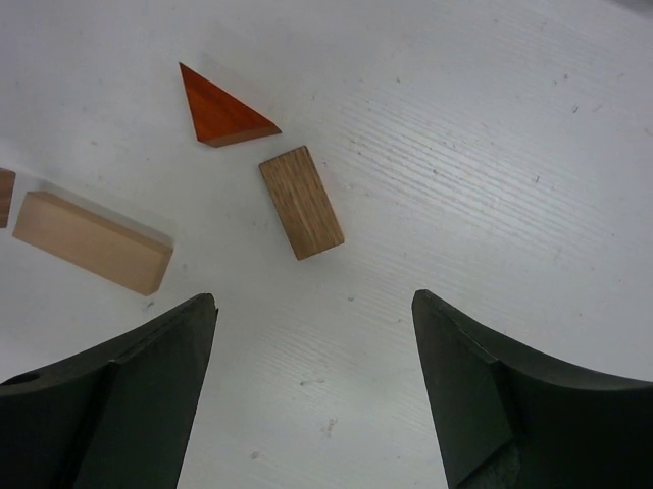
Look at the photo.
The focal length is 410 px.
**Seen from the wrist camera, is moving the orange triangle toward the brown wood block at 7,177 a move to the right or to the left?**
left

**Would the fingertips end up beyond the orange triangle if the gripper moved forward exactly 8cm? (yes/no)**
no

